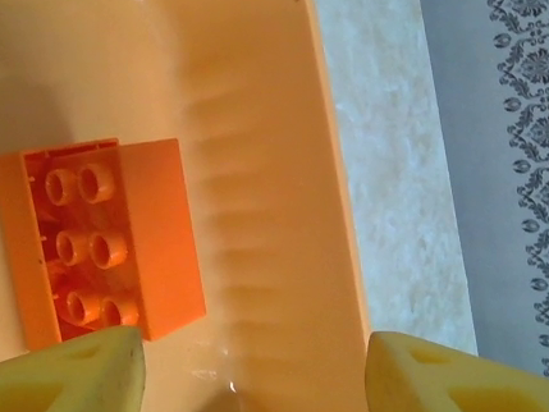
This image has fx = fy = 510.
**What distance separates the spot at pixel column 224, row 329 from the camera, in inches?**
Maybe 8.3 in.

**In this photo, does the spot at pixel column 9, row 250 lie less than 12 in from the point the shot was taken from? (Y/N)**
Y

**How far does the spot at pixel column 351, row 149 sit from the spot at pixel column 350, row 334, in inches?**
Estimated: 5.8 in.

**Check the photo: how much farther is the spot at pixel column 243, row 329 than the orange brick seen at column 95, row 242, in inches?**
Estimated 3.4 in.

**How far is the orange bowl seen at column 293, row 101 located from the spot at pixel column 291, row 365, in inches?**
That's roughly 4.2 in.

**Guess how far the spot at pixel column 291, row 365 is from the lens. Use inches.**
That's 8.2 in.

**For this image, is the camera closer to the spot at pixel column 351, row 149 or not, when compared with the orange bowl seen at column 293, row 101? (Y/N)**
N

